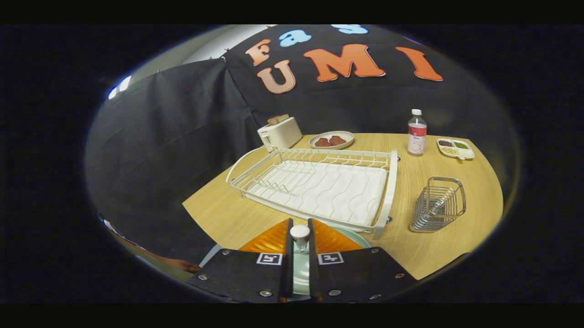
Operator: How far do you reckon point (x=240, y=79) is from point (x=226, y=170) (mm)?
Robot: Close to 820 millimeters.
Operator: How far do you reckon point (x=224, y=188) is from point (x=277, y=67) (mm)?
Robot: Close to 846 millimeters.
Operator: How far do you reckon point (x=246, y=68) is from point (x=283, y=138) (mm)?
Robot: Close to 739 millimeters.
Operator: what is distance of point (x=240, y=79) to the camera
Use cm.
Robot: The camera is 89.4 centimeters from point (x=240, y=79).
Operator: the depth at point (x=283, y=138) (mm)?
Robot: I'd say 690 millimeters.
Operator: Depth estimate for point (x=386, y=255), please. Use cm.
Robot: Its depth is about 6.2 centimeters.
